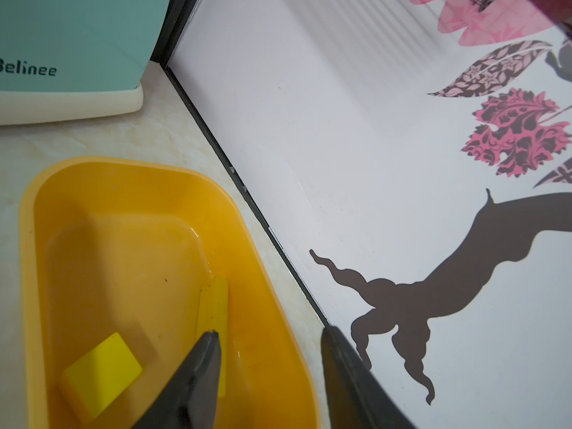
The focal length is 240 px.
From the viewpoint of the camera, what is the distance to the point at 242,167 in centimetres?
43.1

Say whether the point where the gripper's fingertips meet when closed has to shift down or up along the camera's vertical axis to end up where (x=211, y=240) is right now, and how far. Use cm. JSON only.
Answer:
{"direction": "up", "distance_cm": 2.1}

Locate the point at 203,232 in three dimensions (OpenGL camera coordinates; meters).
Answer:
(-0.095, -0.019, -0.268)

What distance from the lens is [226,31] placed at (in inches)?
15.55

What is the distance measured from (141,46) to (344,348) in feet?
1.042

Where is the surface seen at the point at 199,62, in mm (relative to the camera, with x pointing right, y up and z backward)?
(-161, 264, -429)

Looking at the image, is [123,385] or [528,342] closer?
[123,385]

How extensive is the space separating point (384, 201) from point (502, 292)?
0.546 feet

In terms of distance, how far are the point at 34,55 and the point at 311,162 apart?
1.040 ft

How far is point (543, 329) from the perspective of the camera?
11.96 inches

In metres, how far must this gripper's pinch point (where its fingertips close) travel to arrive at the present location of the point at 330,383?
0.024

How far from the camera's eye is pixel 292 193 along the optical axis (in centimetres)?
40.2

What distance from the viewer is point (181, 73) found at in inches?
17.77

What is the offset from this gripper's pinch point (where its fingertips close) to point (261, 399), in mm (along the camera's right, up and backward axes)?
(-17, -107, -124)

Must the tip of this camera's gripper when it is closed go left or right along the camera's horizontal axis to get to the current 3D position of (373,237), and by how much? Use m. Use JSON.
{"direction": "right", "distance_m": 0.132}

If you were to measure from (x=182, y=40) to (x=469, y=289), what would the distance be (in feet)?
1.957

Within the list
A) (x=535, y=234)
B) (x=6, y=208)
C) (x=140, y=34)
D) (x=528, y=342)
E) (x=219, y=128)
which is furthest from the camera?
(x=219, y=128)

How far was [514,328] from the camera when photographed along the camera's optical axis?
1.032 feet

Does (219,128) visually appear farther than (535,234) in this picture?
Yes

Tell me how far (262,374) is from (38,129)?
11.85 inches

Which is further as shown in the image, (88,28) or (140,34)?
(140,34)

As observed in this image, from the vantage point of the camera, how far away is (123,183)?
0.198 metres

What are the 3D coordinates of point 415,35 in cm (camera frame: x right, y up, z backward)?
(15.5, 20.0, -29.1)

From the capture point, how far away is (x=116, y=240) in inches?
8.16

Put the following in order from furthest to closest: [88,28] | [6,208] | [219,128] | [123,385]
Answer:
[219,128], [88,28], [6,208], [123,385]

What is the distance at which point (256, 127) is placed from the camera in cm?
40.7

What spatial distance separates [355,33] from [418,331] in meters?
0.393
